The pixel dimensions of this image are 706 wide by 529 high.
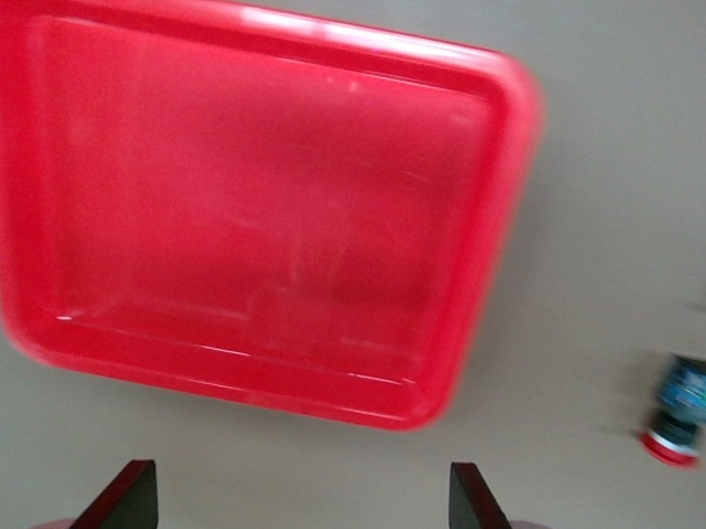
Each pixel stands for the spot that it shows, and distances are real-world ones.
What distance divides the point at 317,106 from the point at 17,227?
0.220 metres

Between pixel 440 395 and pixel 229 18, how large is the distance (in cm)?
27.8

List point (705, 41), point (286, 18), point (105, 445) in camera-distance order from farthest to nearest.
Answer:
point (105, 445) → point (705, 41) → point (286, 18)

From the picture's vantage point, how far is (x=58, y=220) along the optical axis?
1.147 ft

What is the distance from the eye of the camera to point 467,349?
0.377 m

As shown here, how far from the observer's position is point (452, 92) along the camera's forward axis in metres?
0.309

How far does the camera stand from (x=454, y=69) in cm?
28.4

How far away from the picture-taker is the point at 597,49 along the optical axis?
0.979 feet

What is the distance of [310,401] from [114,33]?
0.907 ft

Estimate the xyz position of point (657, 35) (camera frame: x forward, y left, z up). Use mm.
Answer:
(294, -175, 131)

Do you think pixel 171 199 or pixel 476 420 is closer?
pixel 171 199

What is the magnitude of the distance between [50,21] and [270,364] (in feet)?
0.887

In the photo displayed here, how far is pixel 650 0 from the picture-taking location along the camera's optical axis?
288 mm

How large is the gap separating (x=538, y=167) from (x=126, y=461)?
0.419 m

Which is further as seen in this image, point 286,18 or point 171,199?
point 171,199

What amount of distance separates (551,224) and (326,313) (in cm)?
16.8

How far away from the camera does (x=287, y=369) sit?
38.3cm

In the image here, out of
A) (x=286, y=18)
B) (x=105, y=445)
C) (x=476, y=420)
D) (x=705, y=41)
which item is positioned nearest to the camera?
(x=286, y=18)

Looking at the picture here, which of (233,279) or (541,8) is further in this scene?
(233,279)

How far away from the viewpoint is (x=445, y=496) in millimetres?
432

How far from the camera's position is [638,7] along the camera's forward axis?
29.0 centimetres

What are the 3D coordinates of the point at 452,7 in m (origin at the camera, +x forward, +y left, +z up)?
(0.293, -0.057, 0.148)

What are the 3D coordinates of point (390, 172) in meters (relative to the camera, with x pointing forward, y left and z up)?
(0.329, -0.024, 0.060)
